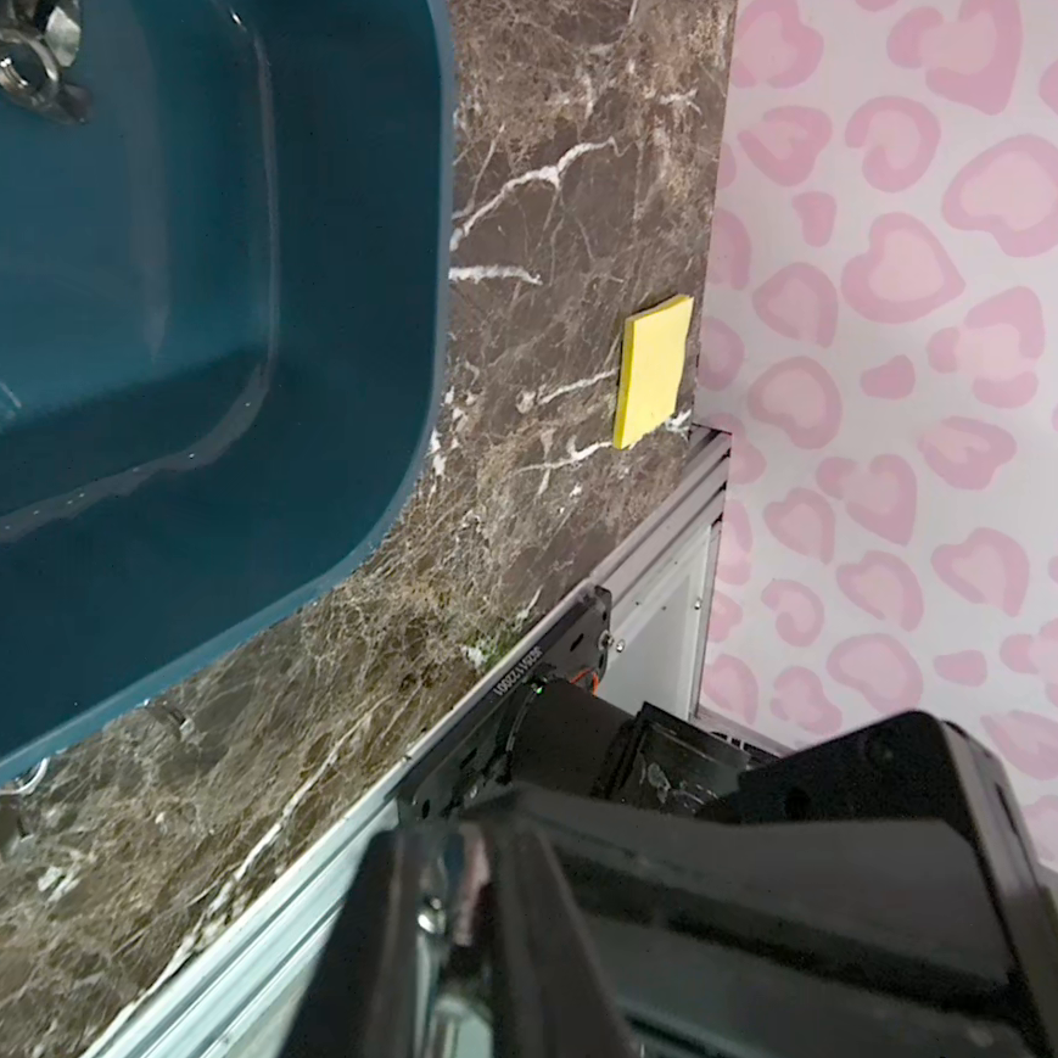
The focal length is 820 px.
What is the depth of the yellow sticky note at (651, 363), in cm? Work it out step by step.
Actual size ≈ 8.1 cm
Edges: (641, 438), (660, 305)
Size in the image = sqrt((660 - 641)^2 + (438 - 305)^2) = 134 px
Distance from the camera = focal length * actual size / size in the image = 820 * 8.1 / 134 = 49.6 cm
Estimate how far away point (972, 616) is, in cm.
63.5
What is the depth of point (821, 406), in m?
0.65
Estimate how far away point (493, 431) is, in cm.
38.8
